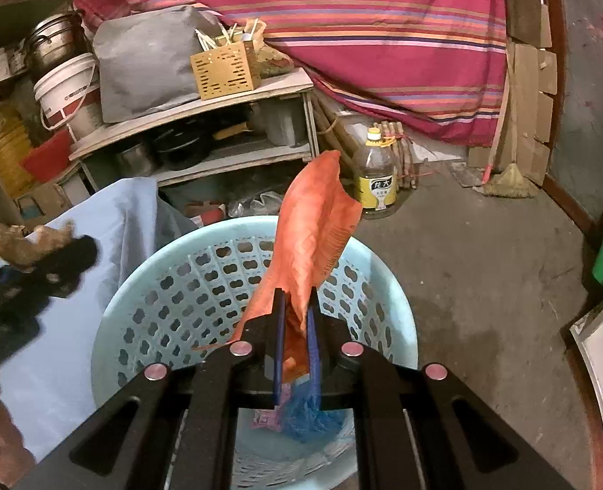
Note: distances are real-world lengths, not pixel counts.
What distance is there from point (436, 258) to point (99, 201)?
0.960 meters

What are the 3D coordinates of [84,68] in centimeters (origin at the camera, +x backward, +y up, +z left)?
(-60.7, 64.6, 80.7)

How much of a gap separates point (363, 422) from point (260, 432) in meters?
0.320

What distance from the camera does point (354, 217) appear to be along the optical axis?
14.2 cm

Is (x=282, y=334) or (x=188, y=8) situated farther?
(x=188, y=8)

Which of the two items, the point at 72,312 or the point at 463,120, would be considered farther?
the point at 463,120

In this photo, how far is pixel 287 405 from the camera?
0.983 ft

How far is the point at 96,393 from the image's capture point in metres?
0.138

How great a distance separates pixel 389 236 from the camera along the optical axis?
0.954 meters

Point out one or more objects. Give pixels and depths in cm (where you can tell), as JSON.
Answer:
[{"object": "oil bottle", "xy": [376, 178], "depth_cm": 91.2}, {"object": "brown bag", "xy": [22, 245]}, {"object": "blue wad", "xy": [309, 417], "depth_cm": 27.7}, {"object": "orange snack wrapper", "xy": [314, 231], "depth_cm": 11.8}, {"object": "pink wrapper", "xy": [267, 419], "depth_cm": 30.1}, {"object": "broom", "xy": [506, 178], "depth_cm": 98.9}]

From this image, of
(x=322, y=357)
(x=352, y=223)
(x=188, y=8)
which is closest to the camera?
(x=322, y=357)

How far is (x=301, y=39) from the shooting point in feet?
2.453

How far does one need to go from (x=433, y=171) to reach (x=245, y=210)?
37.29 inches

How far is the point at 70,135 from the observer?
654mm

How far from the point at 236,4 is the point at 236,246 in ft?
2.941

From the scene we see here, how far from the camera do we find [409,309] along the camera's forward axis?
0.571 ft

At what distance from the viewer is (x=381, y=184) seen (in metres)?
0.925

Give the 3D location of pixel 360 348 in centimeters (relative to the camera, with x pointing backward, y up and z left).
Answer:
(-7.9, -3.2, -1.8)
